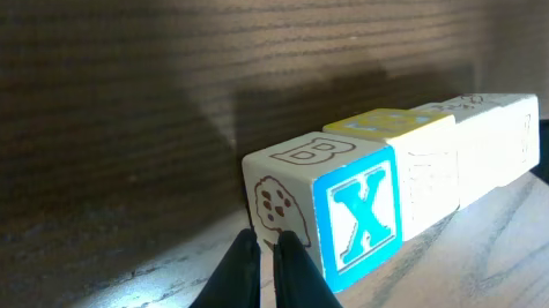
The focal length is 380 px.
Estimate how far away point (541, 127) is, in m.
0.15
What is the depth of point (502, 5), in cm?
18.5
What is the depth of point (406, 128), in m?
0.10
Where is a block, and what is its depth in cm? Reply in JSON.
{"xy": [320, 178], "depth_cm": 8.4}
